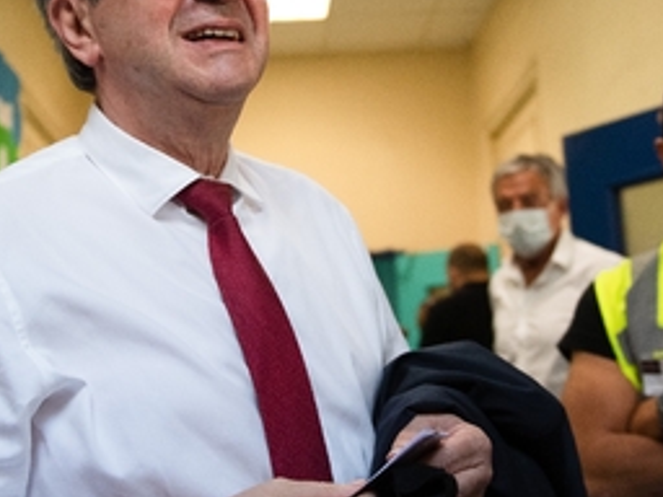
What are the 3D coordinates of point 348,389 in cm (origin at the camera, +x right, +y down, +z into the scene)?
(2, 15, 119)

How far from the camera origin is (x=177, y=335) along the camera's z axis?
108 cm

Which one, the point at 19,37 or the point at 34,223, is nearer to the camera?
the point at 34,223

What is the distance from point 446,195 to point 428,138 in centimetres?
36

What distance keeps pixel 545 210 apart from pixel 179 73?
204 cm

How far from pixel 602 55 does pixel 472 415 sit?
374 centimetres

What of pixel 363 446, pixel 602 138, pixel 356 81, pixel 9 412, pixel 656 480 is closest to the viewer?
pixel 9 412

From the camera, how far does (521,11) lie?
5.62 m

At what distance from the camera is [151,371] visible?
3.46 ft

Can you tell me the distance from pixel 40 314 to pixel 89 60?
0.38 metres

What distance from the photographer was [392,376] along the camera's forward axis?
1213 mm

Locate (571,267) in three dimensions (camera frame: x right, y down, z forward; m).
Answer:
(0.64, 0.05, 3.06)

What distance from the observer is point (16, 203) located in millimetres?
1105

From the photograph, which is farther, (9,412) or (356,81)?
(356,81)

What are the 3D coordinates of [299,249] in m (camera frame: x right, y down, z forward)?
(-0.04, 0.00, 1.26)

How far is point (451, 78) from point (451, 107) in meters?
0.17

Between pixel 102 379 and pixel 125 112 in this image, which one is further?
pixel 125 112

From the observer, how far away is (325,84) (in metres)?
6.80

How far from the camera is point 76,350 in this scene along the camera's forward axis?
41.4 inches

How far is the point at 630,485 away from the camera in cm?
169

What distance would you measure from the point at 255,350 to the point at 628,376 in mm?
884

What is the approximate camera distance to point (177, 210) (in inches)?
46.6

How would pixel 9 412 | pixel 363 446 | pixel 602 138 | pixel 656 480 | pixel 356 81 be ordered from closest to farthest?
pixel 9 412 → pixel 363 446 → pixel 656 480 → pixel 602 138 → pixel 356 81
